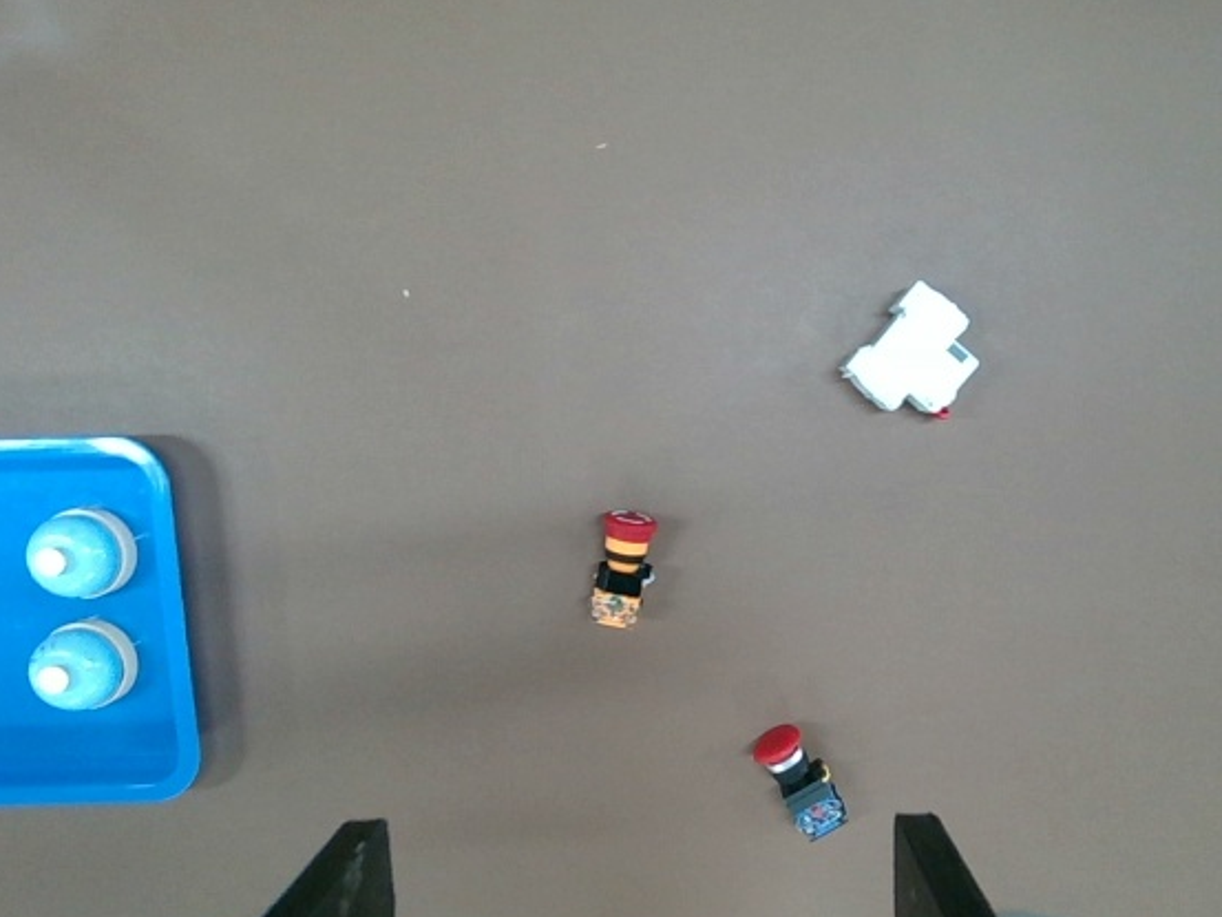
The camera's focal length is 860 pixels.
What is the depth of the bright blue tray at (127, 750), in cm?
62.5
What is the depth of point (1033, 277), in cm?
58.3
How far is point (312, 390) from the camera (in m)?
0.600
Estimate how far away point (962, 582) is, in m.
0.613
